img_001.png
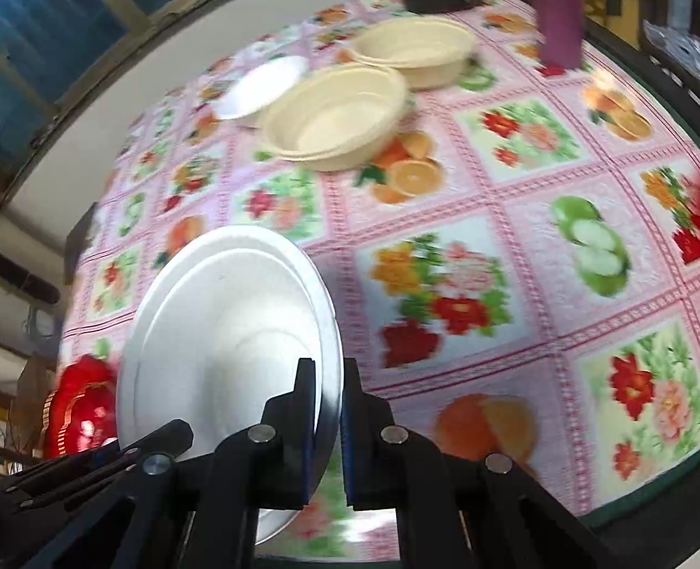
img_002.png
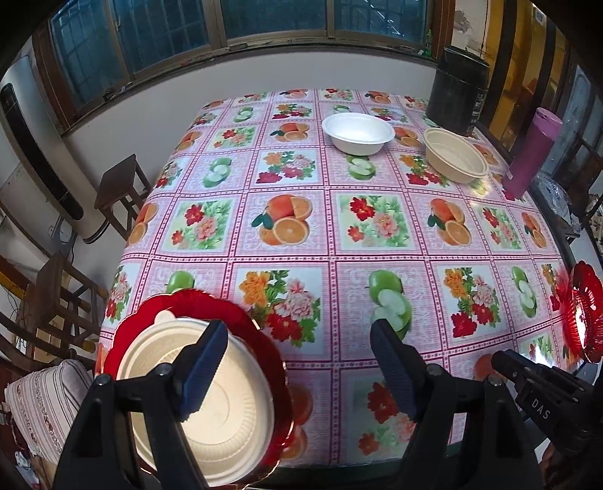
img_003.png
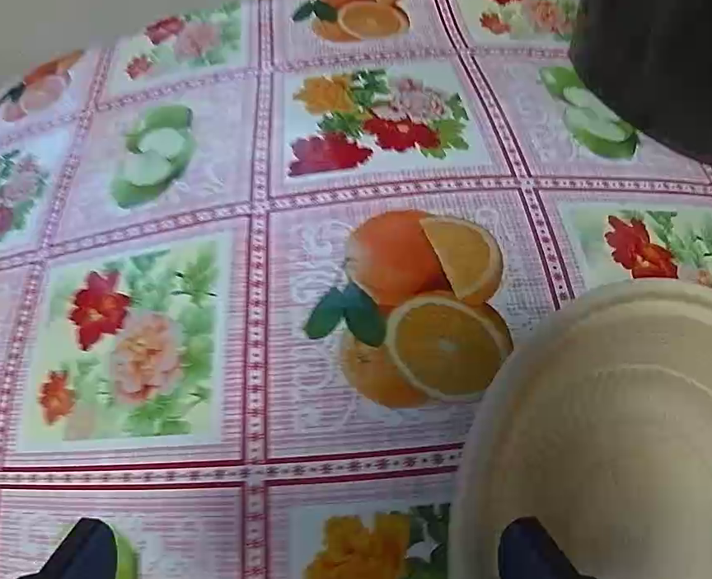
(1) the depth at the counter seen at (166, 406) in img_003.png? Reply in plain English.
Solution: The counter seen at (166, 406) in img_003.png sits about 17.9 centimetres away.
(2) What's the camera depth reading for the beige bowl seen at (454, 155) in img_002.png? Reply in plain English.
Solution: Depth: 36.7 centimetres.
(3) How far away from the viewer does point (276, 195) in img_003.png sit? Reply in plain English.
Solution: About 23.1 centimetres.
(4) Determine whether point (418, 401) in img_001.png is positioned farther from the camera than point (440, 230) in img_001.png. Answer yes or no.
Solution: no
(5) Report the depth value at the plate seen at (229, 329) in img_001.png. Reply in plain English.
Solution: 18.1 centimetres.
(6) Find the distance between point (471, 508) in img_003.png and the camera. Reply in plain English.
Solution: Roughly 10.7 centimetres from the viewpoint.
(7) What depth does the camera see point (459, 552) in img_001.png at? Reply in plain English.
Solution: Close to 4.4 centimetres.
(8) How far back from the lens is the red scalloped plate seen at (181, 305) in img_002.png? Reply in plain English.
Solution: It's about 19.8 centimetres away.
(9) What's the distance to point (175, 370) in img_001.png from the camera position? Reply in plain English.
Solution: 17.9 centimetres or so.
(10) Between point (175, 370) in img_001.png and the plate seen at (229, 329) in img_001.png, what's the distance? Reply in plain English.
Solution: Estimated: 4.5 centimetres.
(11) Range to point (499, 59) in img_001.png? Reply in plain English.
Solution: Around 31.0 centimetres.
